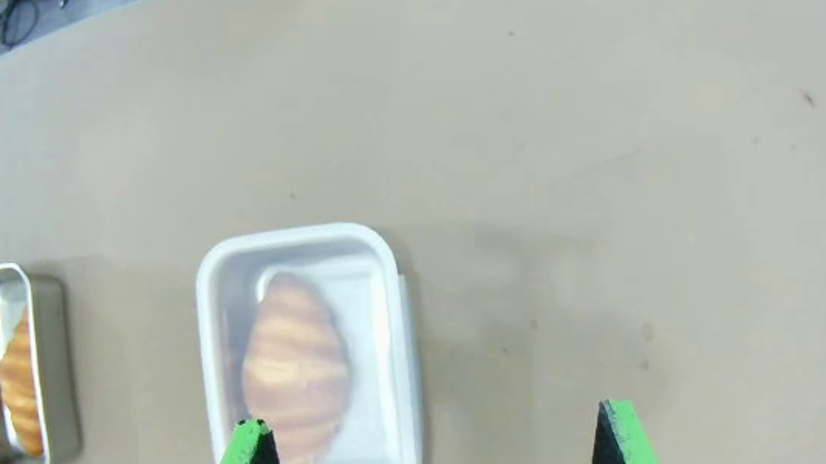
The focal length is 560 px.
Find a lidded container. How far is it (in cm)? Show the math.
Position in the image: (314, 373)
Endpoints: (207, 395), (417, 370)
Size in pixels = sqrt((417 - 207)**2 + (395 - 370)**2) = 211 px
Real size ~ 14.6 cm
Depth = focal length * real size / size in pixels = 560 * 14.6 / 211 = 38.7 cm
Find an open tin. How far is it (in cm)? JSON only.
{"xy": [10, 370], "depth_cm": 38.8}
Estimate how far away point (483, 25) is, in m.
0.378
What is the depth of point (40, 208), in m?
0.431
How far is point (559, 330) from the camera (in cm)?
37.1
